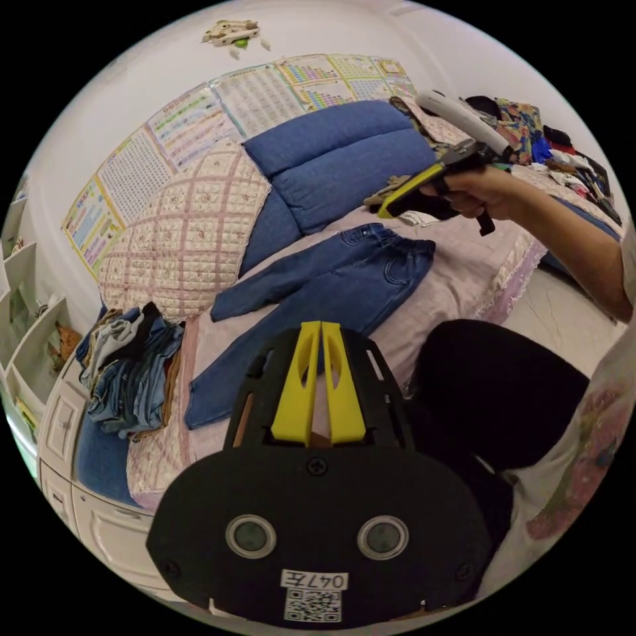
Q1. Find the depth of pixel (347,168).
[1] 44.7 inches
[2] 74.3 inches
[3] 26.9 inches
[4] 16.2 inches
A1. 3

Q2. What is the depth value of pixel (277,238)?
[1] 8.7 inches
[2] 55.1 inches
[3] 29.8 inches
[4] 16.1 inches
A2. 3

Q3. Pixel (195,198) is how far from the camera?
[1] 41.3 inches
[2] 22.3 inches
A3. 2

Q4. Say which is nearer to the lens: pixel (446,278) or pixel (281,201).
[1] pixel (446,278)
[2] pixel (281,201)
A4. 1

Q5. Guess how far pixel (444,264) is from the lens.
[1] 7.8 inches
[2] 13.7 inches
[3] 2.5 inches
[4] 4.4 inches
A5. 2

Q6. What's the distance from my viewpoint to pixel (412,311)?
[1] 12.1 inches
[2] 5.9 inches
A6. 1

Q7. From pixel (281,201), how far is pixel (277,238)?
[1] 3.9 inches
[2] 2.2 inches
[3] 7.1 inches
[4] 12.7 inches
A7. 3

